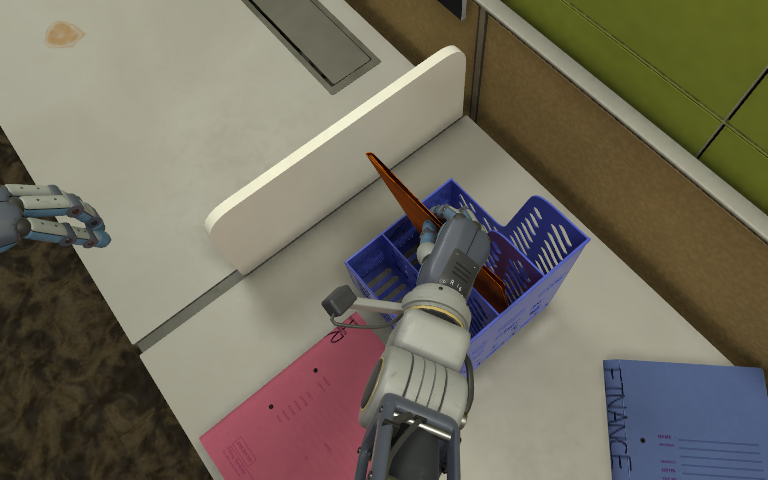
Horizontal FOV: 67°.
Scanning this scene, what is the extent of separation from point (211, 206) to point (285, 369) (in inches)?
13.19

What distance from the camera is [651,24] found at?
65.7 cm

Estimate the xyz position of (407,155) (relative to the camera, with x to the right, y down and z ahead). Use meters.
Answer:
(0.042, -0.152, 1.038)

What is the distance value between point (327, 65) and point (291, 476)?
0.751m

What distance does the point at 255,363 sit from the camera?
36.04 inches

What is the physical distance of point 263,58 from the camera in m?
1.158

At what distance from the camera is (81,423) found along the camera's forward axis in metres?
1.653

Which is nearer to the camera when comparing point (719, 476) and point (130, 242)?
point (719, 476)

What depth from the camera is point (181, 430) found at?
63.86 inches

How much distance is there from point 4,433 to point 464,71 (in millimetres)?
1648

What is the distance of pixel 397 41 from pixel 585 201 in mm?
510

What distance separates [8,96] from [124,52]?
0.248m

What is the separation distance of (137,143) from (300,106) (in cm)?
32.0

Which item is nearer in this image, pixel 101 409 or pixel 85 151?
pixel 85 151

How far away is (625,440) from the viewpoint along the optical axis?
813 mm

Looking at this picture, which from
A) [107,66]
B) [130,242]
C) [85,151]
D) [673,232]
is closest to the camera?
[673,232]

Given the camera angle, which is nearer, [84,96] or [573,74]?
[573,74]

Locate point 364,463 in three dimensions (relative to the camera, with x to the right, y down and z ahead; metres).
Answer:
(-0.014, 0.162, 0.418)

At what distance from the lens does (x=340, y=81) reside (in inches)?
44.00

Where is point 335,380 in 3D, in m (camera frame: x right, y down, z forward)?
(-0.074, 0.215, 0.882)

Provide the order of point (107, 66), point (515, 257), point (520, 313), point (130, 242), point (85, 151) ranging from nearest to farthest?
point (515, 257) → point (520, 313) → point (130, 242) → point (85, 151) → point (107, 66)

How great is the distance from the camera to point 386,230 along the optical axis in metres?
0.868

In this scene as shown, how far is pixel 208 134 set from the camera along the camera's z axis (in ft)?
3.597
